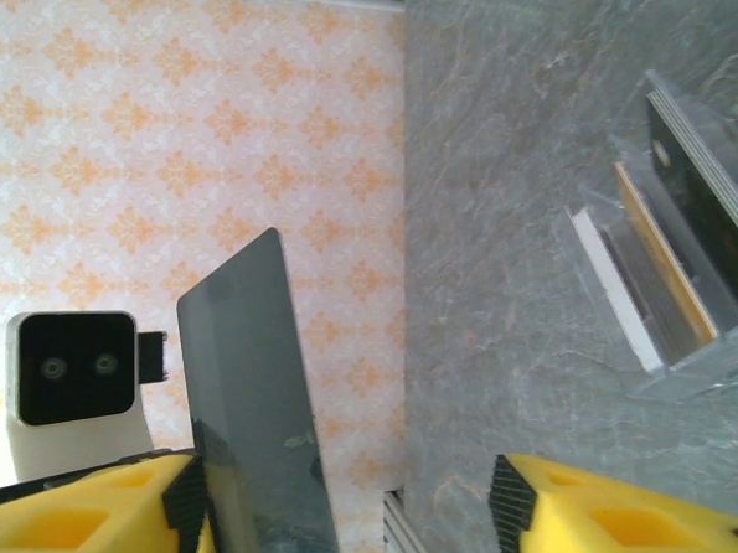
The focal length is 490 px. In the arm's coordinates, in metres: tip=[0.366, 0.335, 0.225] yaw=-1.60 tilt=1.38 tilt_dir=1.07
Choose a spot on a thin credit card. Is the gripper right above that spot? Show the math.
Thin credit card: pixel (248, 398)
Where the gripper would land: (348, 475)
Offset right in the image ≈ -0.011 m
Offset up in the image ≈ 0.014 m
Image right, in the arm's axes = (cos(yaw), sin(yaw)) = (cos(-1.60), sin(-1.60)) = (-0.029, -1.000)
Image up, in the arm's axes = (-sin(yaw), cos(yaw)) = (1.000, -0.029)
Move = offset right × image right + offset up × image up = -0.011 × (-0.029, -1.000) + 0.014 × (1.000, -0.029) = (0.014, 0.011) m
Target = tip + move = (0.366, 0.335) + (0.014, 0.011) = (0.380, 0.346) m
Length of the move = √(0.014² + 0.011²) = 0.018 m
Lined up (within 0.02 m)? 0.018 < 0.02, so yes
